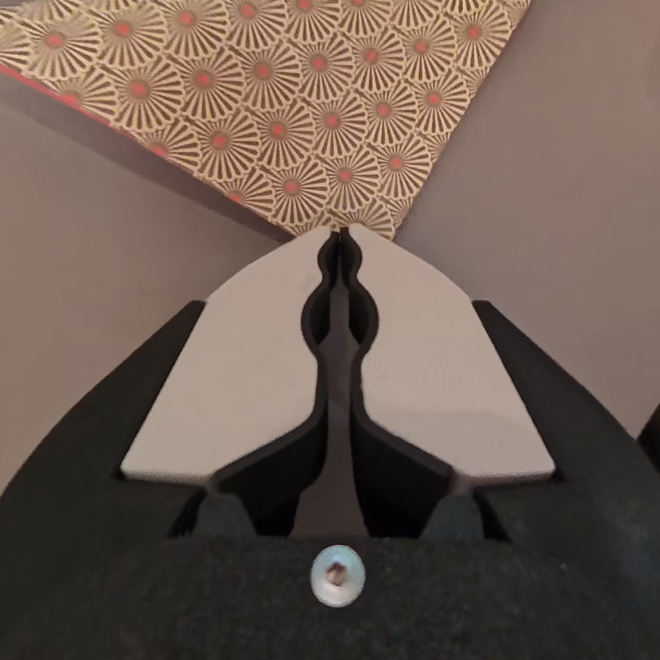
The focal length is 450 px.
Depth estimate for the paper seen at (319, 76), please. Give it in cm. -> It's roughly 13.5 cm from the lens.
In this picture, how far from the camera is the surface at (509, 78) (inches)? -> 5.6 in, roughly.
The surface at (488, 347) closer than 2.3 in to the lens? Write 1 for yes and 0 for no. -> 0
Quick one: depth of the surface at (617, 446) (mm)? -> Estimated at 69 mm.
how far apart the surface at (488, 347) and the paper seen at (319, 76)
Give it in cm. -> I get 10.5 cm.
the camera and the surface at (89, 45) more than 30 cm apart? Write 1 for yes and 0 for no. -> 0
